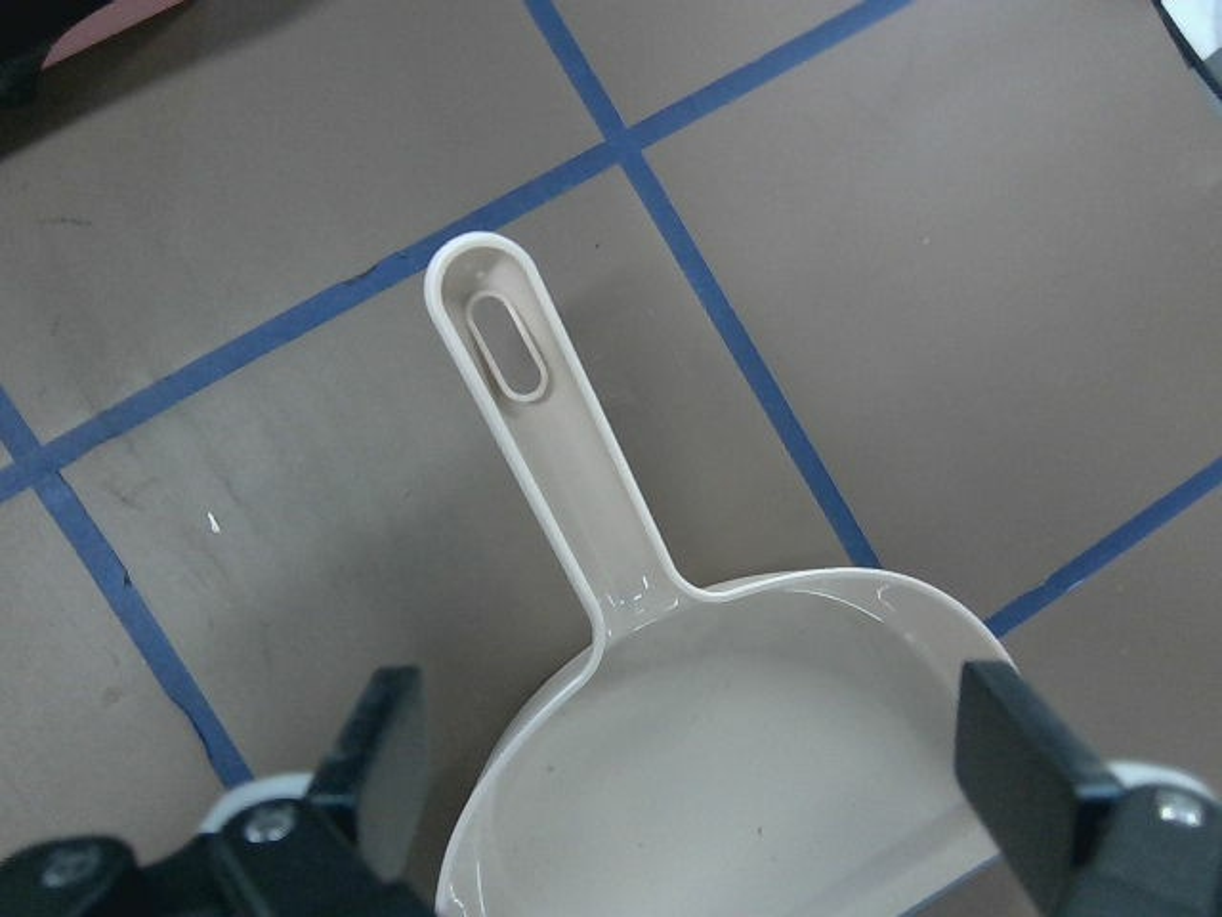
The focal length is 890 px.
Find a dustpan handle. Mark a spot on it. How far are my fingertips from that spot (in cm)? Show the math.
Where the fingertips would meet: at (690, 673), depth ≈ 15.9 cm
Dustpan handle: at (485, 295), depth ≈ 31.5 cm
Ahead = object depth − fingertip depth = 31.5 − 15.9 = 15.6 cm
Right of the fingertips ≈ -6.1 cm
Down from the fingertips ≈ -9.6 cm
Total distance = √(ahead² + right² + down²) = √(15.6² + (-6.1)² + (-9.6)²) = 19.3 cm
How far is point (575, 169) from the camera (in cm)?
34.1
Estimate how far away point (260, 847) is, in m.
0.093
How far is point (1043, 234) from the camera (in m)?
0.373
